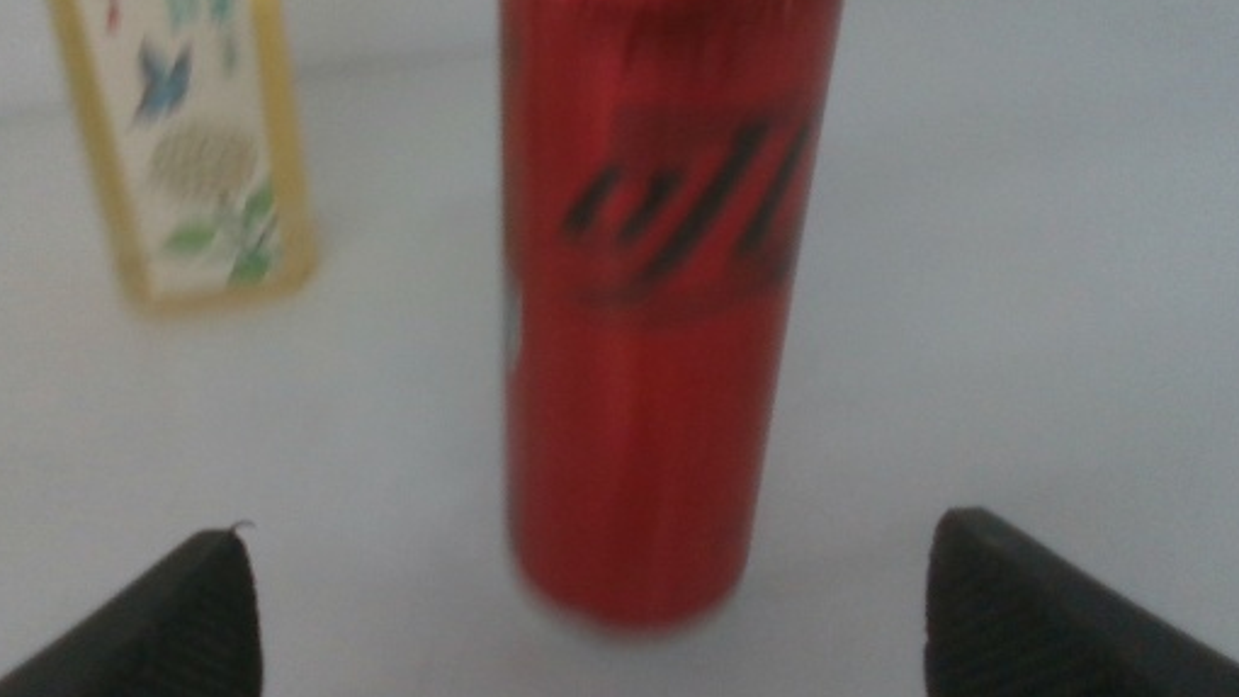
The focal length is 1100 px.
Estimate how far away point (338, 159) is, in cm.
42.0
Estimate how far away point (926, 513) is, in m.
0.269
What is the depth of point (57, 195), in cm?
39.9
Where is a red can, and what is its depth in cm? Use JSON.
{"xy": [671, 248], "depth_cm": 17.9}
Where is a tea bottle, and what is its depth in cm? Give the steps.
Location: (190, 91)
Opposite edges: (72, 105), (291, 68)
Apparent size = √((291 − 72)² + (105 − 68)²) = 222 px
True size ≈ 5.9 cm
Distance = focal length × true size / apparent size = 1100 × 5.9 / 222 = 29.2 cm
